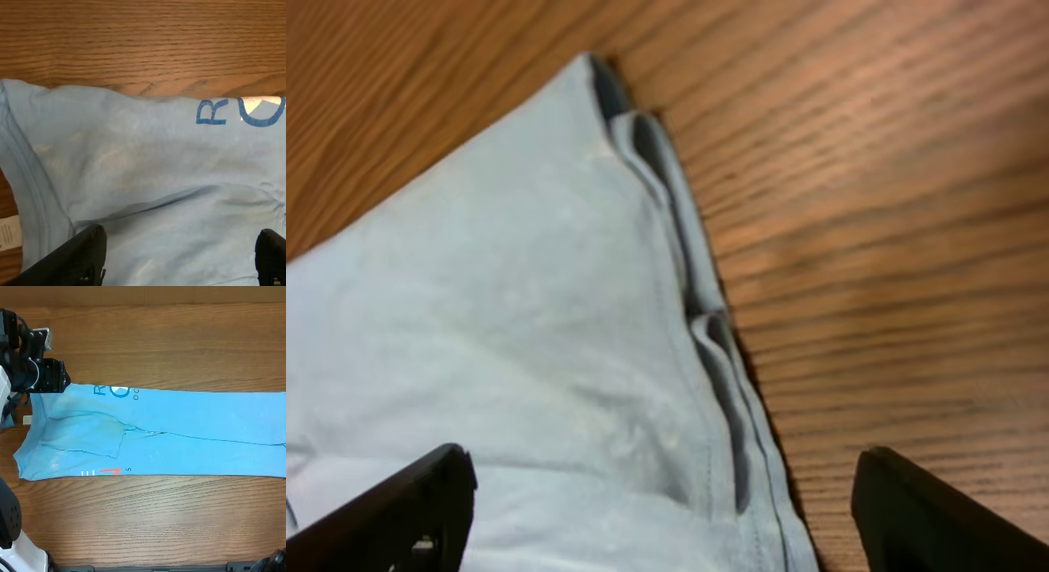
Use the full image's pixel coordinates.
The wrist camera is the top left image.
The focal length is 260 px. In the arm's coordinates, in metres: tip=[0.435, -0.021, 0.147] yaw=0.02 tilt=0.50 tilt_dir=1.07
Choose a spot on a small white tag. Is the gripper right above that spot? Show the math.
Small white tag: at (3, 233)
Spot straight below the gripper: (139, 179)
Gap right in the picture ≈ -0.112 m
Gap up in the picture ≈ -0.044 m
Picture right, in the arm's axes = (cos(yaw), sin(yaw)) = (cos(0.02), sin(0.02)) = (1.000, 0.020)
Picture up, in the arm's axes = (-sin(yaw), cos(yaw)) = (-0.020, 1.000)
Move = gap right · picture right + gap up · picture up = -0.112 · (1.000, 0.020) + (-0.044) · (-0.020, 1.000) = (-0.111, -0.046) m
Goal = tip + move = (0.435, -0.021) + (-0.111, -0.046) = (0.324, -0.067) m
Length of the move = √((-0.111)² + (-0.046)²) = 0.120 m
Lined up (within 0.02 m)? 0.120 ≥ 0.02, so no
